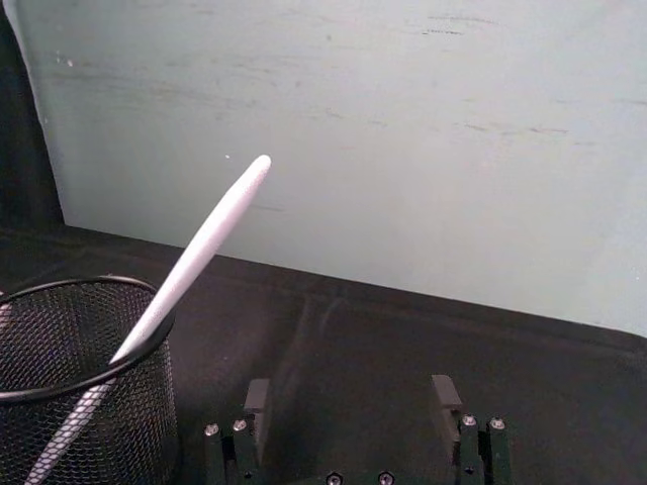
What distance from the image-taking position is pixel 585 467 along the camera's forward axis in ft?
0.832

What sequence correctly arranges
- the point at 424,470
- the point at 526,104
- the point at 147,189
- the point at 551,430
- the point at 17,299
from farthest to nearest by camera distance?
the point at 147,189
the point at 526,104
the point at 551,430
the point at 424,470
the point at 17,299

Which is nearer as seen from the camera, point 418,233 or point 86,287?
point 86,287

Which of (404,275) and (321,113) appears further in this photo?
(404,275)

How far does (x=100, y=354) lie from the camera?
221mm

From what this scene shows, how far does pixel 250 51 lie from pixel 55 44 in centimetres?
39.6

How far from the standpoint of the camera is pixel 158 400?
0.186m

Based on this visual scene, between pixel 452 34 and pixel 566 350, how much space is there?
0.465 m

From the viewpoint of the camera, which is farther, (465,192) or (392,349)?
(465,192)

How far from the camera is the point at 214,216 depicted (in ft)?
0.511

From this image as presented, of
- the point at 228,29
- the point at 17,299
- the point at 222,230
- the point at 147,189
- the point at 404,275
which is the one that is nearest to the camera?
the point at 222,230

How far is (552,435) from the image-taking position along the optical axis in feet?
0.888

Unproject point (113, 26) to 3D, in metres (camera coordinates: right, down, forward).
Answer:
(-0.372, -0.385, 0.701)

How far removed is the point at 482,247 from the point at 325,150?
324mm

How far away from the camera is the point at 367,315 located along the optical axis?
1.224 ft

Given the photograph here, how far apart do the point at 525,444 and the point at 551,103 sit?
51.1 cm

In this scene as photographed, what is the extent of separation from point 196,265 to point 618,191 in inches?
26.91

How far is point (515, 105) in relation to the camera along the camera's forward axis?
23.50 inches

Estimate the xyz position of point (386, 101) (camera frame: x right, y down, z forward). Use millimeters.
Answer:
(103, -228, 639)

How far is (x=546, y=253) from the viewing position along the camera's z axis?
67.3 cm

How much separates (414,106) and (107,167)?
2.055 ft

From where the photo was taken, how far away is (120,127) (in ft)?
2.551

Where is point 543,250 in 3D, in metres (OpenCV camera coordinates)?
(0.374, 0.012, 0.672)
